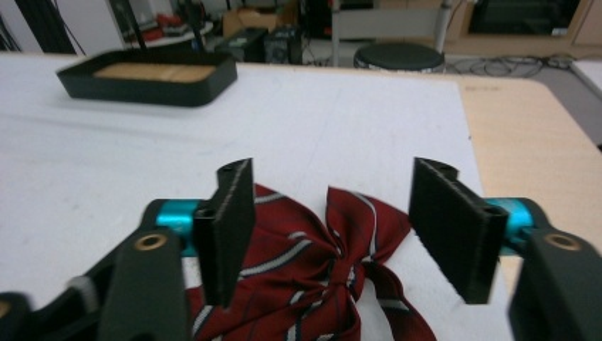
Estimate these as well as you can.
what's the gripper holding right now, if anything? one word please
nothing
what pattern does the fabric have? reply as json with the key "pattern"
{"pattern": "striped"}
what depth is the surface at (x=64, y=114) at
Approx. 33.9 cm
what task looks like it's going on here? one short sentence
the open gripper seems to be reaching down to pick up a red cloth bow.
So how far is the surface at (x=487, y=30) from the red striped bow seen at (x=320, y=262)?
Approx. 269.0 cm
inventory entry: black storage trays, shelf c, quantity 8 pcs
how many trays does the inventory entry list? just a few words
8 pcs
